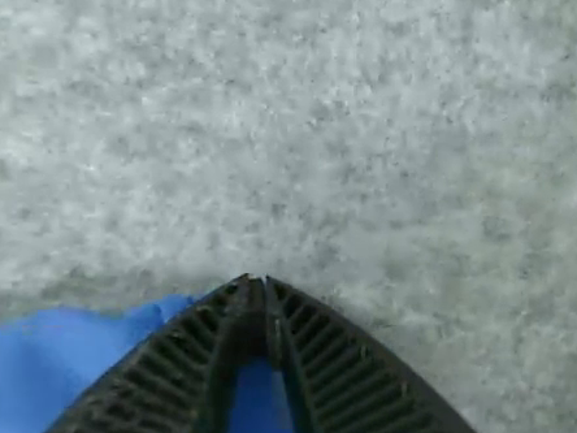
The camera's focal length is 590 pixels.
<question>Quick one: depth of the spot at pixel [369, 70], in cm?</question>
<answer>12.5 cm</answer>
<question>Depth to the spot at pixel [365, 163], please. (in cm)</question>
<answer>12.8 cm</answer>
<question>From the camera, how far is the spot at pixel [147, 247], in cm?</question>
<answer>13.2 cm</answer>
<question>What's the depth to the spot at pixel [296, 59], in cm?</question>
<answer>12.5 cm</answer>
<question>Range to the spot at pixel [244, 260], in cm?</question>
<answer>13.2 cm</answer>
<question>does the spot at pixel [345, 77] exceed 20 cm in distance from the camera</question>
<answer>No</answer>
